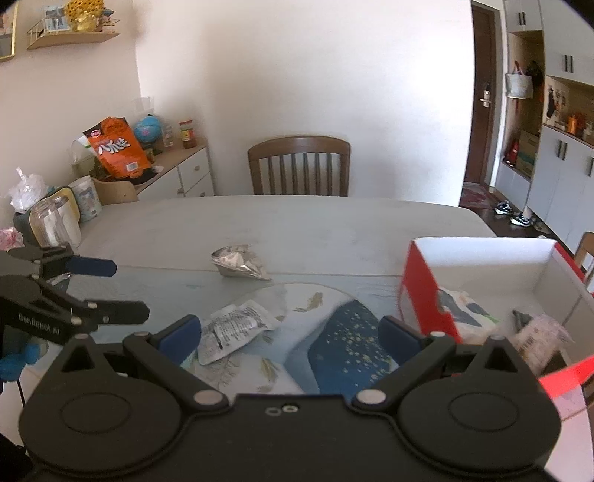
Measured from the camera, the closer of the point at (x=210, y=177) and the orange snack bag near (x=117, y=145) is the orange snack bag near (x=117, y=145).
Of the pale table near (x=297, y=227) and the point at (x=419, y=270), the one with the larger depth is the pale table near (x=297, y=227).
From where the picture was taken, the point at (x=354, y=235) is about 20.2 inches away.
The distance between the lens and the point at (x=330, y=345) is 12.6 inches.
Of the point at (x=430, y=212) and the point at (x=393, y=182), the more remote from the camera is the point at (x=393, y=182).
The straight-line distance between the pale table near (x=297, y=227) and the orange snack bag near (x=117, y=145) is 24.7 inches.
